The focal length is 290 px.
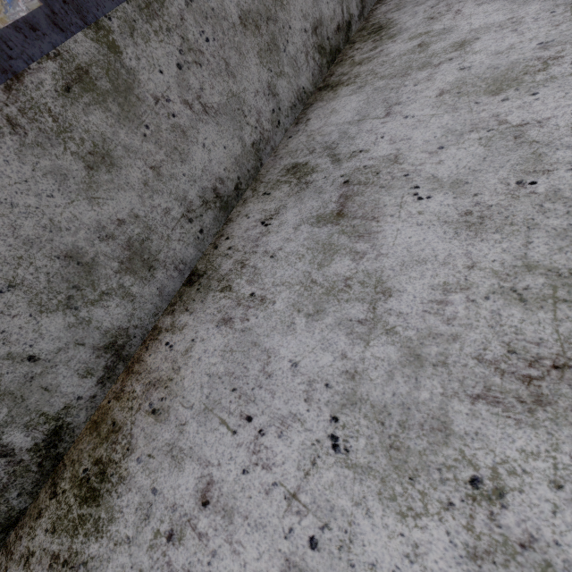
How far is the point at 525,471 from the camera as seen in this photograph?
0.53 meters

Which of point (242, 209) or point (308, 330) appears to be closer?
point (308, 330)

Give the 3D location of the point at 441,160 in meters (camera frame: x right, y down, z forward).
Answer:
(0.58, -0.47, 1.07)

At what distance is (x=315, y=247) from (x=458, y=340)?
570 mm

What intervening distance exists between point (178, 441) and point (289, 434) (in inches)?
14.3

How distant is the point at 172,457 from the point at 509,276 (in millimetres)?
1057

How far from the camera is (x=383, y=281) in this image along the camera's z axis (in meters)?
0.88

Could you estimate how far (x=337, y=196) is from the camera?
120cm

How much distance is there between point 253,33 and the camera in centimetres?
142

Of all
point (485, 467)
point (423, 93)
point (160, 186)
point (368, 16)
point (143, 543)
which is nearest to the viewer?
point (485, 467)

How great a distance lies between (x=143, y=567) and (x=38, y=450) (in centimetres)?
55

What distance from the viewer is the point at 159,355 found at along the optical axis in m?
1.10

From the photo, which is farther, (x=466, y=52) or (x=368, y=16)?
(x=368, y=16)

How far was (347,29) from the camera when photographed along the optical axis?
7.06ft

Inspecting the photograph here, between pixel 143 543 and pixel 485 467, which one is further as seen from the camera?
pixel 143 543

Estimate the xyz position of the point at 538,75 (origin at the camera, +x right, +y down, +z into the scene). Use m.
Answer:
(0.99, -0.82, 1.12)

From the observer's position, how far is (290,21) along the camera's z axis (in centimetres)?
163

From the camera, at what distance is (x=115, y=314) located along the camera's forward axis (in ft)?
3.54

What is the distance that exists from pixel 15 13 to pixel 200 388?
30.6 meters

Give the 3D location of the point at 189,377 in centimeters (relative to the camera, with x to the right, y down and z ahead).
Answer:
(-33, 31, 98)

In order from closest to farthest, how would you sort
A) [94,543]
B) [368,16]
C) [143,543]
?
[143,543], [94,543], [368,16]

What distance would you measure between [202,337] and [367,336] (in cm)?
60

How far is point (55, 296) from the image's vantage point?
92 cm
